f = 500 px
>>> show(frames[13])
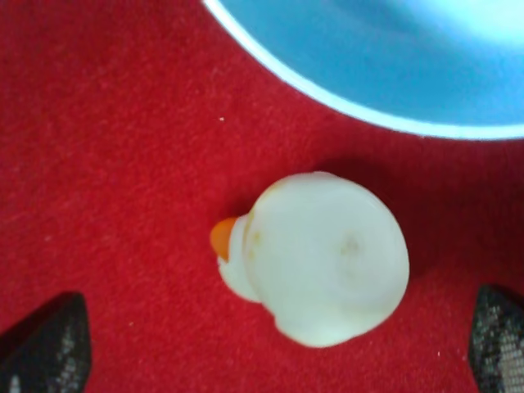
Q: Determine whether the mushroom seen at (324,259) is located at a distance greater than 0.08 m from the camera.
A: yes
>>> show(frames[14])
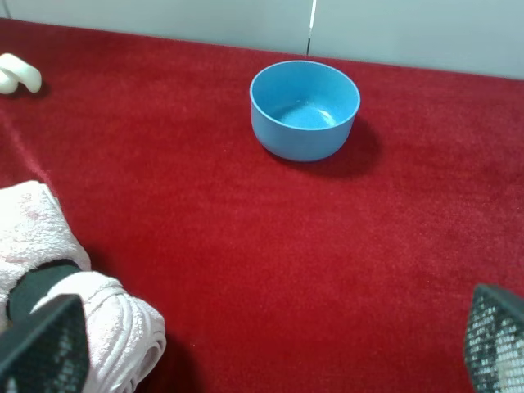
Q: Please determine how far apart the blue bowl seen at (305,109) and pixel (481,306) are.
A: around 0.483 m
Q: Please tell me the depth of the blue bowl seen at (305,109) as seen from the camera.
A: around 0.576 m
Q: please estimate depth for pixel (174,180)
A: around 0.499 m
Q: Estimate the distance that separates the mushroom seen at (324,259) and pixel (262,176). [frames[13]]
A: around 0.043 m
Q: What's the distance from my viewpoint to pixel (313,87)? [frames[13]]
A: around 0.082 m
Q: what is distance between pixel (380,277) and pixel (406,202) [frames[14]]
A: around 0.095 m
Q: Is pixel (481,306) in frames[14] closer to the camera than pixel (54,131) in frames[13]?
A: yes
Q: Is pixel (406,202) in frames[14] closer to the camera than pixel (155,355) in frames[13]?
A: no
